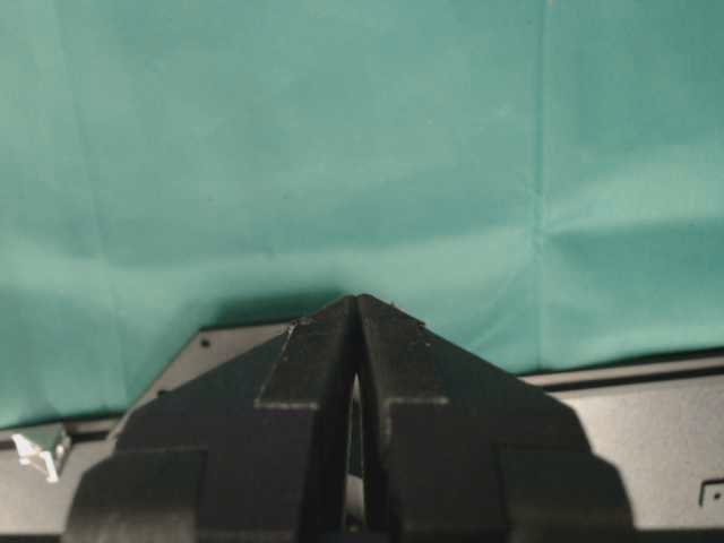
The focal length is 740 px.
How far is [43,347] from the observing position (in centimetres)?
37.4

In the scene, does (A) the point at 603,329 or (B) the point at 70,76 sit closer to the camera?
(B) the point at 70,76

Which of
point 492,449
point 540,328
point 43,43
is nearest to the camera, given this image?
point 492,449

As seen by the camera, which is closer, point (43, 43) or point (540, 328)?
point (43, 43)

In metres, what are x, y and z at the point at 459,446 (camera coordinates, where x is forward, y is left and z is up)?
(0.076, -0.011, -0.017)

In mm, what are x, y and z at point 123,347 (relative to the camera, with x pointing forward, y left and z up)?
(377, 119, -33)

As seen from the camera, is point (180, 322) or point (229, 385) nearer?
point (229, 385)

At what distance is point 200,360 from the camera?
0.372 metres

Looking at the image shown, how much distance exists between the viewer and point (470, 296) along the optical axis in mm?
377

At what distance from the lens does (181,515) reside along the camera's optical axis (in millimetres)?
66

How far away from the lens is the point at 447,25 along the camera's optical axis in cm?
32.5

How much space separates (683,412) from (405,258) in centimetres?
18.6

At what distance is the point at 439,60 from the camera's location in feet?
1.086

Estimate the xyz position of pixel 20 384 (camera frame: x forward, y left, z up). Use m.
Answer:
(0.381, 0.174, -0.053)

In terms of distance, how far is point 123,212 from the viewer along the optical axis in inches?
13.75

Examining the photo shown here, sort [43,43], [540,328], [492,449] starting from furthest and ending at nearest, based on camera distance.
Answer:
1. [540,328]
2. [43,43]
3. [492,449]

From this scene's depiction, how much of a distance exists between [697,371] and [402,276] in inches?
6.86

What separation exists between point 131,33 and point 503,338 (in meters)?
0.233

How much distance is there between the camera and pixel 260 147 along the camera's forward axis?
34.1 cm

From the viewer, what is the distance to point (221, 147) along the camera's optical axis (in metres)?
0.340

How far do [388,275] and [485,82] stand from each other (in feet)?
0.339

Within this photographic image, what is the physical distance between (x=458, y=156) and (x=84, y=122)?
172 millimetres

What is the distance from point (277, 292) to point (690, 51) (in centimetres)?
22.4
